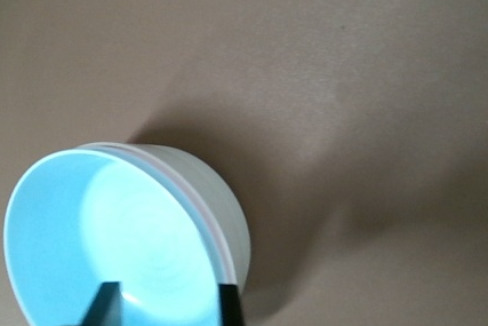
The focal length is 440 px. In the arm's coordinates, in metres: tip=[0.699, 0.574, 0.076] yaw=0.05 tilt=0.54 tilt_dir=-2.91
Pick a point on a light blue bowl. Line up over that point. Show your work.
Light blue bowl: pixel (98, 214)
Where the gripper would land: (243, 244)
Error right in the picture ≈ -0.083 m
Error up in the picture ≈ 0.005 m
Picture right, in the arm's axes = (cos(yaw), sin(yaw)) = (cos(0.05), sin(0.05)) = (0.999, 0.050)
Picture up, in the arm's axes = (-sin(yaw), cos(yaw)) = (-0.050, 0.999)
Move = error right × picture right + error up × picture up = -0.083 × (0.999, 0.050) + 0.005 × (-0.050, 0.999) = (-0.083, 0.001) m
New position = tip + move = (0.699, 0.574) + (-0.083, 0.001) = (0.616, 0.575) m
Distance to move = √((-0.083)² + 0.001²) = 0.083 m
Lined up before the move (within 0.02 m)? 0.083 ≥ 0.02, so no
